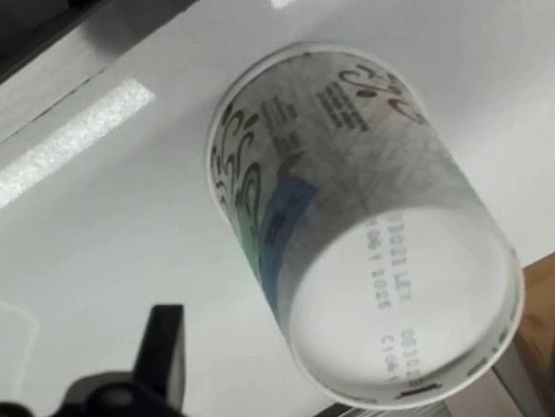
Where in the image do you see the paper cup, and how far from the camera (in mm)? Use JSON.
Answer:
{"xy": [364, 228], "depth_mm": 160}

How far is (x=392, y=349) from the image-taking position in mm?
179

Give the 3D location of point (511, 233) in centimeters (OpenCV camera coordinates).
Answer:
(10.0, 1.1, 30.0)

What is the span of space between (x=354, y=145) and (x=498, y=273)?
0.164 ft

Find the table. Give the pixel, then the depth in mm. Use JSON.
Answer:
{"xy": [102, 228], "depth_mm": 273}

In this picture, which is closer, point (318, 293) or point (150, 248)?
point (318, 293)

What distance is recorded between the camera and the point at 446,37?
26.2cm

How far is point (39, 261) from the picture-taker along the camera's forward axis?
0.275 meters

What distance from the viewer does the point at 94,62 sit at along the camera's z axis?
9.61 inches

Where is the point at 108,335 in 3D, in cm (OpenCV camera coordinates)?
(-7.4, 5.6, 29.3)

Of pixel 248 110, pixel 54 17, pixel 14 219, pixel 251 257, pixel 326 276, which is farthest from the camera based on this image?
pixel 54 17

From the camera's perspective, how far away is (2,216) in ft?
0.869

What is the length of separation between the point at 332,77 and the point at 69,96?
9.5 cm

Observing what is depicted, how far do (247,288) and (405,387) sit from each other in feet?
0.386

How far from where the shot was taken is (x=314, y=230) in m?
0.168

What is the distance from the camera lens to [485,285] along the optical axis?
174 millimetres

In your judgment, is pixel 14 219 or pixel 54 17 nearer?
pixel 14 219

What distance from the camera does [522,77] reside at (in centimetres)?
27.2

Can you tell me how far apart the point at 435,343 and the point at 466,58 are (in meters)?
0.128
